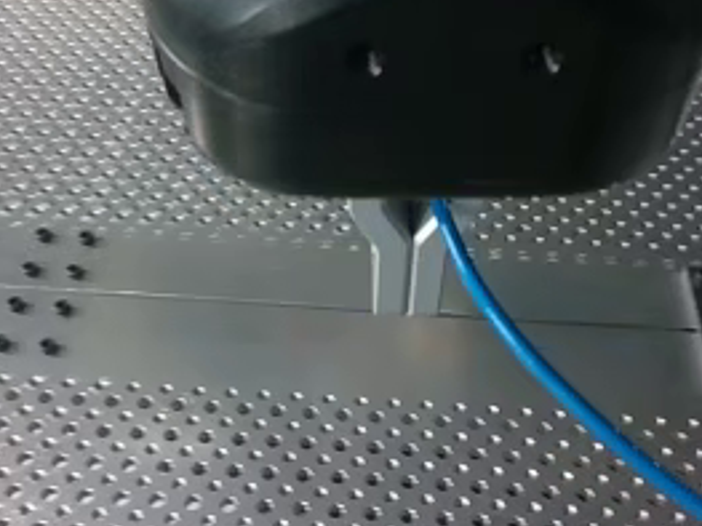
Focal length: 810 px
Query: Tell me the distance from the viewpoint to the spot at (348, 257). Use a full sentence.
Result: The z-distance from the camera to the spot at (348, 257) is 22.4 in.
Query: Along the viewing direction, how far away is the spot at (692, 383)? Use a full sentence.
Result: The z-distance from the camera to the spot at (692, 383) is 20.2 in.
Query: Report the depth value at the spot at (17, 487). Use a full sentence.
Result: In camera coordinates, the spot at (17, 487) has a depth of 18.0 in.
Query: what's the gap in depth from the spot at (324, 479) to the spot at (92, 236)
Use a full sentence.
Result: The difference in camera distance, the spot at (92, 236) minus the spot at (324, 479), is 4.3 in.
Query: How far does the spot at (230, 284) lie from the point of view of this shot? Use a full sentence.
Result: The image puts the spot at (230, 284) at a depth of 21.7 in.
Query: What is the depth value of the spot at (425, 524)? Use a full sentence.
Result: The z-distance from the camera to the spot at (425, 524) is 17.6 in.
